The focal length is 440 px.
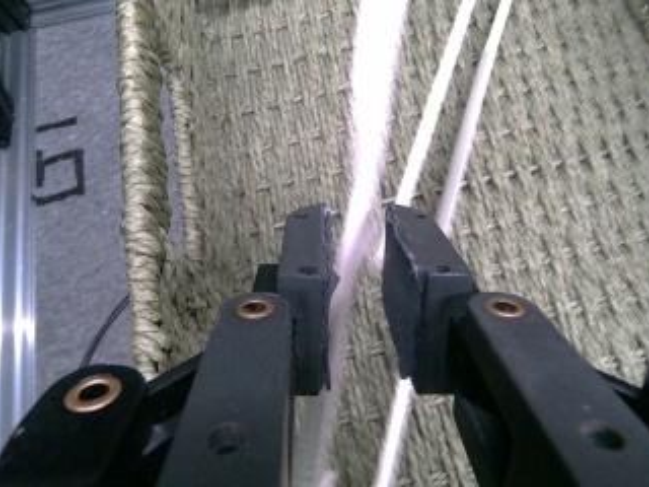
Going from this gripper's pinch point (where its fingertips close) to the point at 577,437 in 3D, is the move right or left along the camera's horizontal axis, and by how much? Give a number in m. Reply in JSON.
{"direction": "right", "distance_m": 0.019}

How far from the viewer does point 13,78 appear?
1.094m

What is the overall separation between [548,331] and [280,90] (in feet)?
0.695

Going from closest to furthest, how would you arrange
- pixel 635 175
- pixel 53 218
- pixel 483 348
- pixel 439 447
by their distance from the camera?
pixel 483 348
pixel 439 447
pixel 635 175
pixel 53 218

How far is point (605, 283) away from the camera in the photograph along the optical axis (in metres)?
0.202

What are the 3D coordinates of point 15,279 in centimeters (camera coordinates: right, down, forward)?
(-64.5, 7.4, 91.8)

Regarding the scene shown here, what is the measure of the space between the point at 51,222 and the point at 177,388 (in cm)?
105.7

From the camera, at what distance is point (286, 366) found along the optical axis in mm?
64

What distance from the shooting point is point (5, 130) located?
3.388 feet

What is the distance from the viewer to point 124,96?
0.385ft

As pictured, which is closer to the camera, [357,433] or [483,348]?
[483,348]

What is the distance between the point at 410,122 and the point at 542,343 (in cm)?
18.7

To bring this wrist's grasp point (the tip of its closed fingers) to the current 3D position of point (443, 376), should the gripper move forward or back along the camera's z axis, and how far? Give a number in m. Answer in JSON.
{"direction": "back", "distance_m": 0.024}

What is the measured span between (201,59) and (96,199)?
854 mm

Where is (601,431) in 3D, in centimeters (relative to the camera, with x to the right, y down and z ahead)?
(3.3, 2.3, 5.2)

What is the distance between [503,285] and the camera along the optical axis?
205 millimetres

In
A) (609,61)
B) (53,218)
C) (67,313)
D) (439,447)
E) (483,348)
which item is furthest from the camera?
(53,218)

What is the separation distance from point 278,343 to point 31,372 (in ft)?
3.272

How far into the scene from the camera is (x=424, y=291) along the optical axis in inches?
3.28

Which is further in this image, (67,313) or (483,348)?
(67,313)

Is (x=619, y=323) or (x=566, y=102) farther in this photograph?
(x=566, y=102)

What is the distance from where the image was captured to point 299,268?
86 mm

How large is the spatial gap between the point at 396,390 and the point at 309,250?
0.412ft

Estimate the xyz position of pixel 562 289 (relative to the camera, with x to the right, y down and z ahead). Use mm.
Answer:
(111, 21, 203)

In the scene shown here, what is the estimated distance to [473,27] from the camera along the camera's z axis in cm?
25.3

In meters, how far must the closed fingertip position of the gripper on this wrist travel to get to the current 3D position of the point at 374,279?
0.101

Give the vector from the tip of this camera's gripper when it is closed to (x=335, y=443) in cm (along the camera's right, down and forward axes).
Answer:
(-0.6, 8.4, 7.8)
